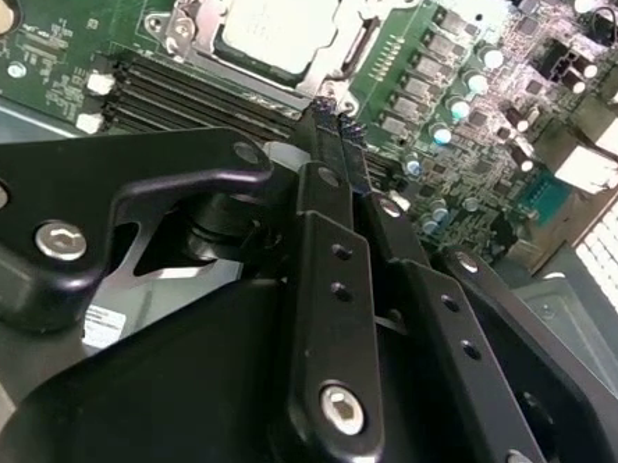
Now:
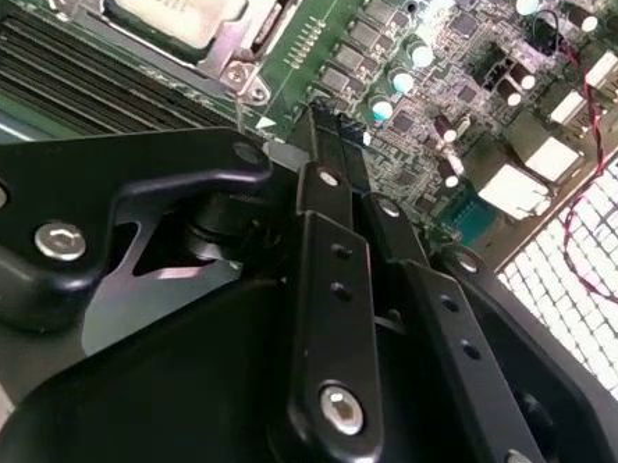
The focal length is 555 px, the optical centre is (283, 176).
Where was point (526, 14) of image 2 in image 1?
[584, 12]
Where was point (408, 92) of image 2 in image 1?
[481, 91]
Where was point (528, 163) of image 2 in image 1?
[597, 142]
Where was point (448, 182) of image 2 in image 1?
[524, 167]
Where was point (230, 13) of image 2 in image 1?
[323, 40]
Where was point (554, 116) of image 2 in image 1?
[617, 98]
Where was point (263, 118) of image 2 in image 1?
hidden
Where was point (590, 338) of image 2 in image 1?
out of view
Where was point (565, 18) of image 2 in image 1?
out of view
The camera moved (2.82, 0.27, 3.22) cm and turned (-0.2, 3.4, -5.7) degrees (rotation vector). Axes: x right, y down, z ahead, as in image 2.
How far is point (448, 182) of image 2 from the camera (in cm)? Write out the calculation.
In image 1: (524, 167)
Lens distortion: small
With the camera's turn undone = (524, 167) rotated by (0.2, -3.4, 5.7) degrees = (486, 187)
Parallax in x = 486 − 448 = 38 px
Pixels from centre = 486 − 283 = 203 px
Depth = (focal length × move right − pixels from centre × move ahead) ÷ parallax = (555 × 2.82 − 203 × 3.22) ÷ 38 = (1565.1 − 653.66) ÷ 38 = 911.44 ÷ 38 = 24.0 cm
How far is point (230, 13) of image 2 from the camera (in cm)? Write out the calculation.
In image 1: (323, 40)
Lens distortion: small
With the camera's turn undone = (323, 40) rotated by (0.2, -3.4, 5.7) degrees = (303, 41)
Parallax in x = 303 − 230 = 73 px
Pixels from centre = 303 − 283 = 20 px
Depth = (focal length × move right − pixels from centre × move ahead) ÷ parallax = (555 × 2.82 − 20 × 3.22) ÷ 73 = (1565.1 − 64.4) ÷ 73 = 1500.7 ÷ 73 = 20.6 cm
